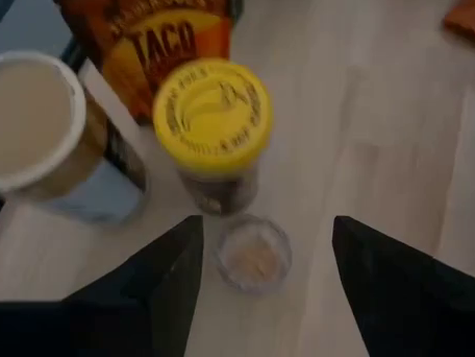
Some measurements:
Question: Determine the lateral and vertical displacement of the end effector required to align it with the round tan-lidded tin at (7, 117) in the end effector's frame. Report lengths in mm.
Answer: Slide 100 millimetres left and 31 millimetres up.

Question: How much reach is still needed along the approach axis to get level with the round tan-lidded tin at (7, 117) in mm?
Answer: Approximately 33 millimetres.

